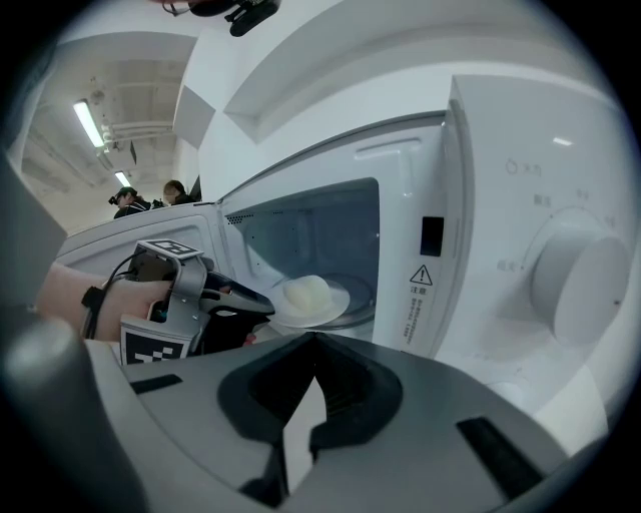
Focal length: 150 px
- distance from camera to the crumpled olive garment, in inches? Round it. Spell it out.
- Can't see any crumpled olive garment
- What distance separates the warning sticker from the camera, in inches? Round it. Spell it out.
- Three inches
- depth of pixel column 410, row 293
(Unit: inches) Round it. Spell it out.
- Three inches
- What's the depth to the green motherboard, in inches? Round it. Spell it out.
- No green motherboard visible
